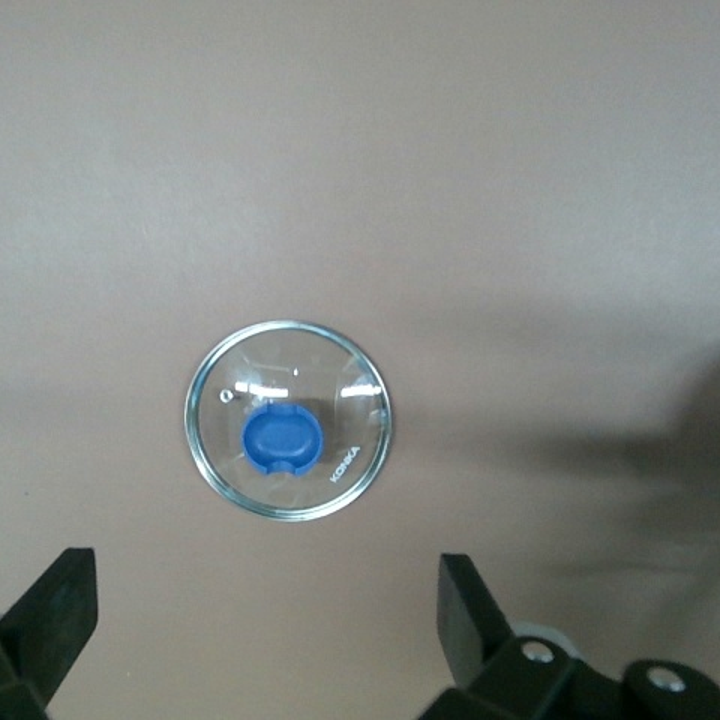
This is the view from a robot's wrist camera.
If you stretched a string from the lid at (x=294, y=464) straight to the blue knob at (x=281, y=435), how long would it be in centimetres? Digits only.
2.5
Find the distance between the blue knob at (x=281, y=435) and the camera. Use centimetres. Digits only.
44.0
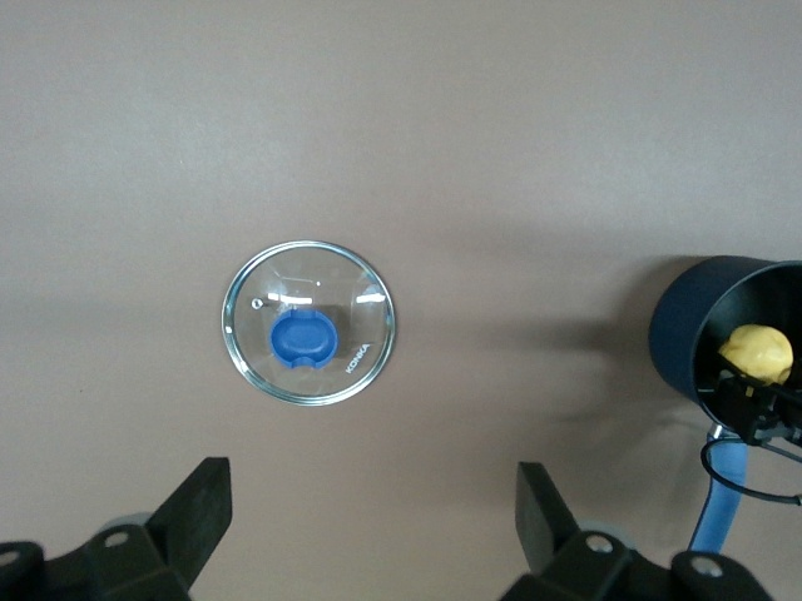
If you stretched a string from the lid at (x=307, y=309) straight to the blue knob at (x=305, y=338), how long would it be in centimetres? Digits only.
5.1
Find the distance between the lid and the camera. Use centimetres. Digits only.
48.9
